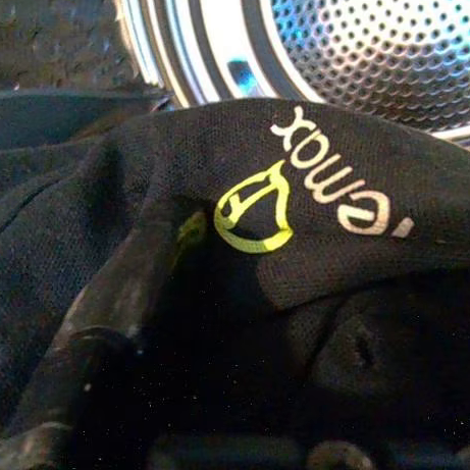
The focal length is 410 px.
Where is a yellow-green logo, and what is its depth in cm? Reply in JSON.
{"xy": [224, 222], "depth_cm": 9.4}
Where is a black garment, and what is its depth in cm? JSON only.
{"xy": [347, 332], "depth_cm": 8.2}
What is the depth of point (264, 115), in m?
0.101
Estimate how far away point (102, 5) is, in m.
0.417
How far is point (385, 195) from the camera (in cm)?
7.3
